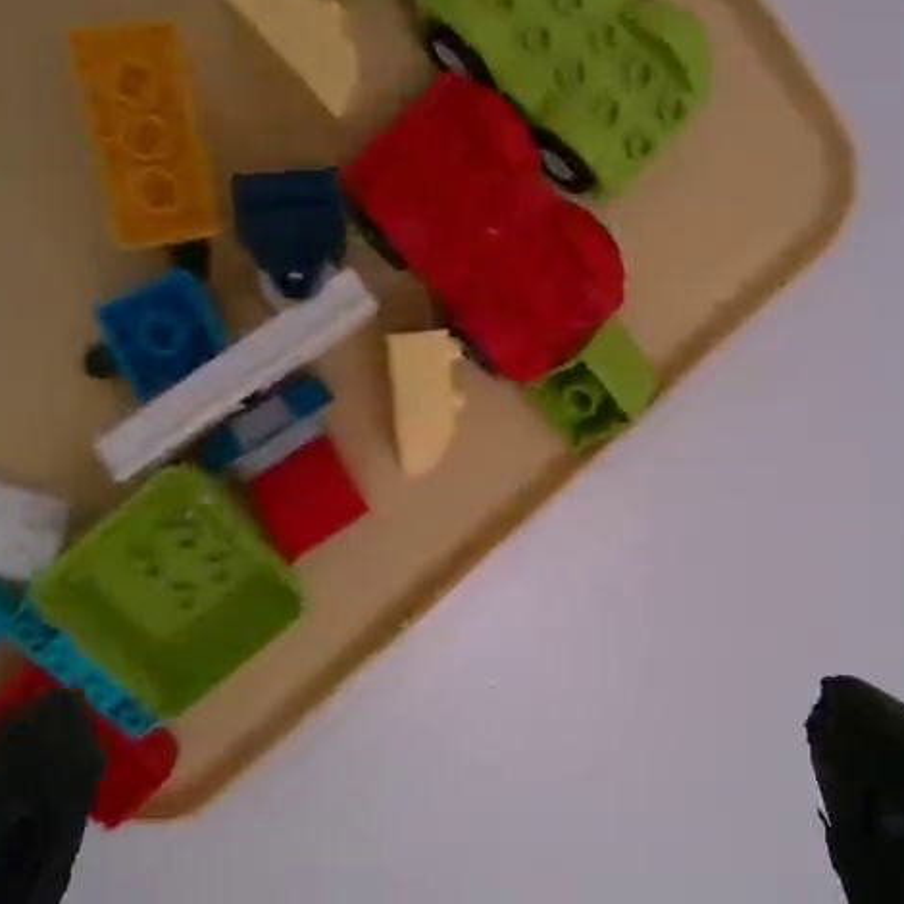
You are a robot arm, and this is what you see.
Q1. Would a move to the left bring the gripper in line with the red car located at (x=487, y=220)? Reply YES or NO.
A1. NO

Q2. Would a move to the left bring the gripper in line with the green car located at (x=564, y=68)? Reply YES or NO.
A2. NO

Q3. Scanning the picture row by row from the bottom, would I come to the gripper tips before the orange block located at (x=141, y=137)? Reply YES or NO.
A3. YES

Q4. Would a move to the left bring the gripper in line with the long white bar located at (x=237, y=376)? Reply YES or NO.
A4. YES

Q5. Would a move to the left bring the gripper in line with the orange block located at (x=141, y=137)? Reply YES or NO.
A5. YES

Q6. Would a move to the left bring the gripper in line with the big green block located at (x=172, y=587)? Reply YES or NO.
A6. YES

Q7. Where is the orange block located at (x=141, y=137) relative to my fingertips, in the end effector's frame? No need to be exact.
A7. left by 0.10 m, up by 0.06 m, forward by 0.18 m

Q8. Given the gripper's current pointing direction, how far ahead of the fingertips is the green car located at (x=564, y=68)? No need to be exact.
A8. 0.20 m

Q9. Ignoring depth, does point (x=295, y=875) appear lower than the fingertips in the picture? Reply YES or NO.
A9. YES

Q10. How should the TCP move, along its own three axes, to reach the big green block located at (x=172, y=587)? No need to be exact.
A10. left by 0.09 m, down by 0.08 m, forward by 0.13 m

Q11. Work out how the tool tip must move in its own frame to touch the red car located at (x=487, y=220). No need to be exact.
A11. right by 0.01 m, up by 0.03 m, forward by 0.18 m

